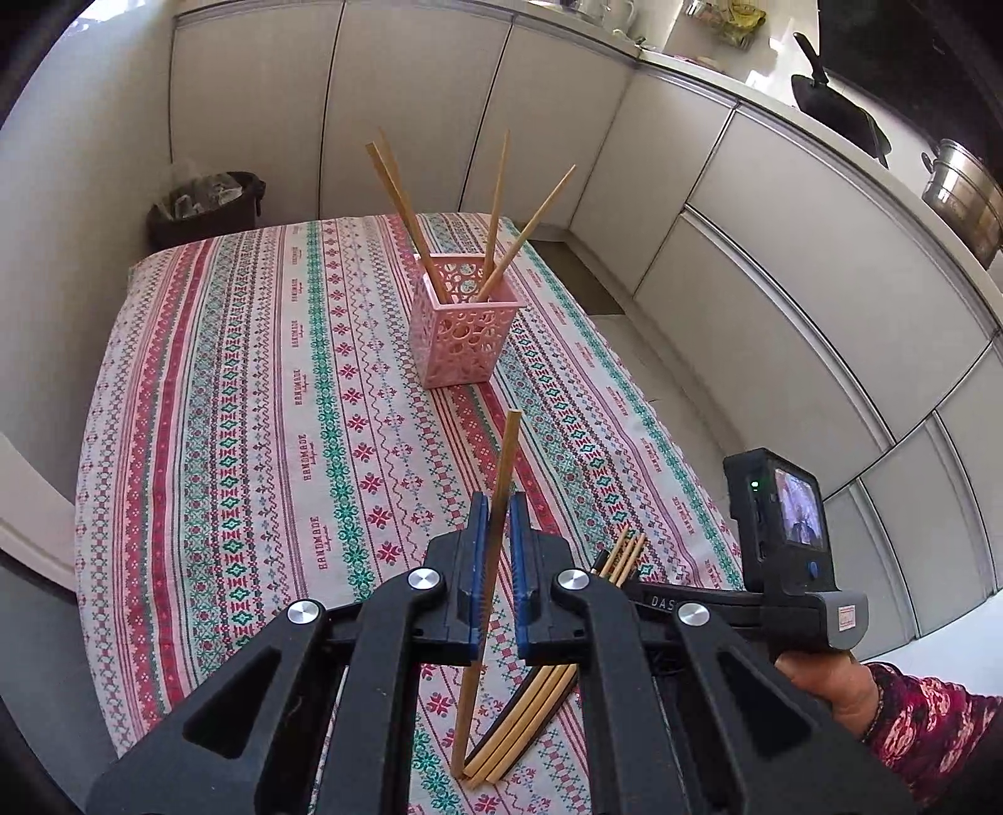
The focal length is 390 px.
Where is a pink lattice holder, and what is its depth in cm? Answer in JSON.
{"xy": [457, 340], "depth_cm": 31.0}
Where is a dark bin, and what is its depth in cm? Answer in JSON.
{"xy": [235, 216], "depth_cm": 54.1}
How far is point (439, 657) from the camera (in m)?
0.065
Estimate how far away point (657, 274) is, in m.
0.925
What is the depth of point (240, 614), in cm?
18.9
